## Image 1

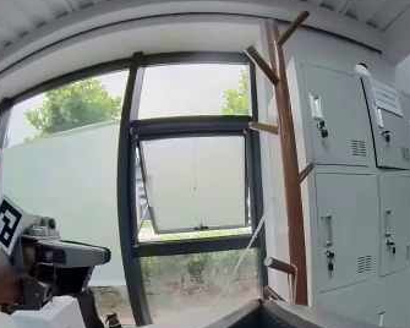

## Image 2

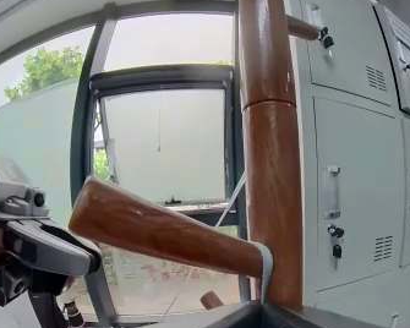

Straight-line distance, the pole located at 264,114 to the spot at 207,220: 1.02 metres.
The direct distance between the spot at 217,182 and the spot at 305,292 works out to 1.10 metres.
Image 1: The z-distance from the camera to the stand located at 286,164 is 0.34 metres.
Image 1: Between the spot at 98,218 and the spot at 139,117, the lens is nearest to the spot at 98,218.
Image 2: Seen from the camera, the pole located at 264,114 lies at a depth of 0.11 metres.
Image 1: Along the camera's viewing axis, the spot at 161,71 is 1.70 metres out.
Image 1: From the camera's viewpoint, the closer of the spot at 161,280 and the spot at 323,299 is the spot at 323,299.
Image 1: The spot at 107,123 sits 1.56 metres from the camera.
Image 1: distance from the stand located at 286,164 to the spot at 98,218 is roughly 1.47 metres
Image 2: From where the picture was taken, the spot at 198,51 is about 1.28 metres away.
